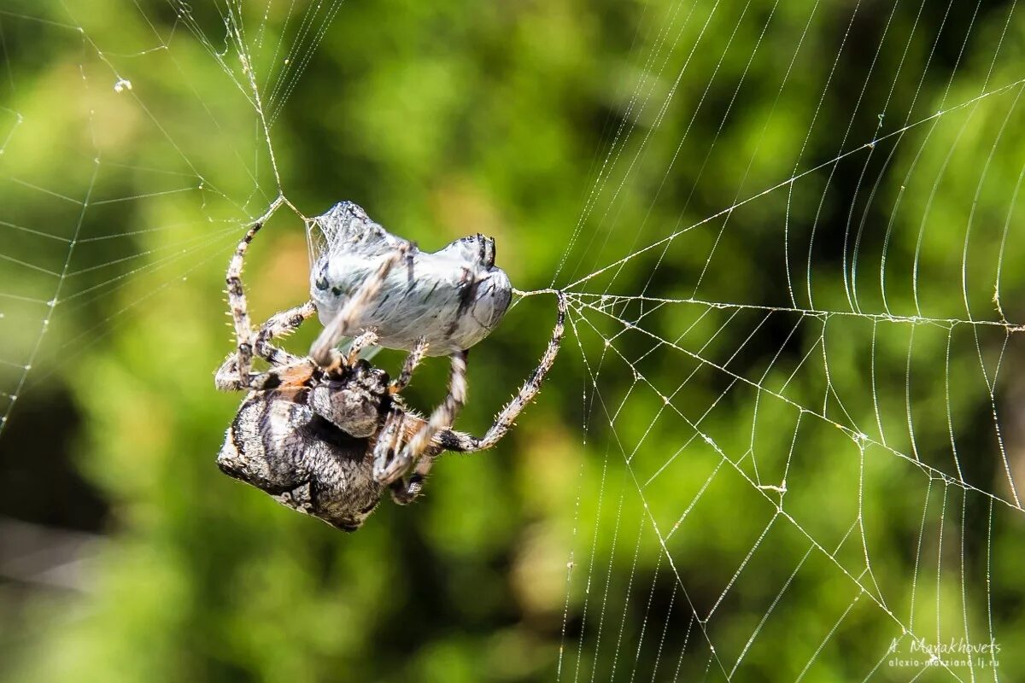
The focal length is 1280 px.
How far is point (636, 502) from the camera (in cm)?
11.3
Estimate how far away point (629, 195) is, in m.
0.117
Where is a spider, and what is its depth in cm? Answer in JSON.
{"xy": [343, 410], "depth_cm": 9.3}
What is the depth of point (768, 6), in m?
0.114
